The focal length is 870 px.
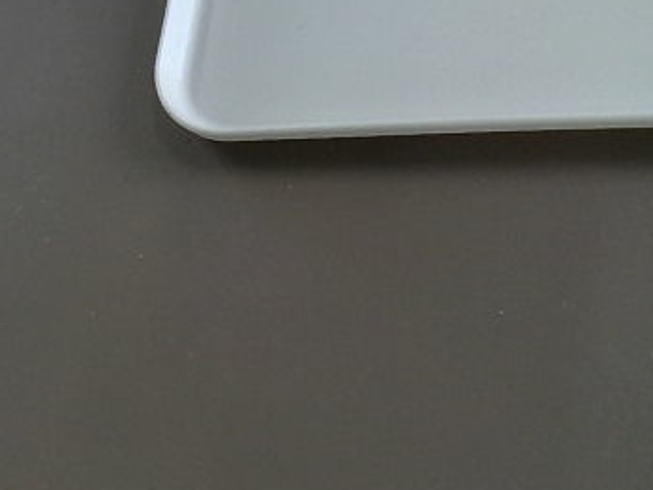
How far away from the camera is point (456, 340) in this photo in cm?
28.9

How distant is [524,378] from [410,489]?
51mm

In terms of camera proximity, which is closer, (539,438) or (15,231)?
(539,438)

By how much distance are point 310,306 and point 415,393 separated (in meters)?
0.049

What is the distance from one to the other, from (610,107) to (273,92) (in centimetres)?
12.2

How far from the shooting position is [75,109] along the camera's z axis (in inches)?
14.44

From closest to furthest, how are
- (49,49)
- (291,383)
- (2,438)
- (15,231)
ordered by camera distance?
(291,383)
(2,438)
(15,231)
(49,49)

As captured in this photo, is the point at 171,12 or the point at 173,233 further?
the point at 171,12

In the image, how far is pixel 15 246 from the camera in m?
0.351

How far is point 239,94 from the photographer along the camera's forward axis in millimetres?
344

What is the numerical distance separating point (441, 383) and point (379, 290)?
39 millimetres

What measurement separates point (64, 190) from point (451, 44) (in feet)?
0.536

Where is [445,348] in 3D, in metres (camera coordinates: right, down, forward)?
(0.039, 0.034, 0.289)

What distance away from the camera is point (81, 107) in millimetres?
366

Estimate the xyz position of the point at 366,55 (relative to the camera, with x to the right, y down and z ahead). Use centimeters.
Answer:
(1.5, -7.1, 33.5)

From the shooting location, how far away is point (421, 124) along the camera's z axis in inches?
12.21

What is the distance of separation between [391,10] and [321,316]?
121 millimetres

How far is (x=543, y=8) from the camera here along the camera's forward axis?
0.322m

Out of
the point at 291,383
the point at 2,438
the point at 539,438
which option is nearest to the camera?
the point at 539,438

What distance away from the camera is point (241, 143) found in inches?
13.32

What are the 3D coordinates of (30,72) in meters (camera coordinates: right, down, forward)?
(-0.131, -0.077, 0.381)

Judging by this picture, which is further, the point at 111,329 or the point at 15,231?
the point at 15,231

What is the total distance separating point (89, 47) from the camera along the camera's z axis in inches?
14.82
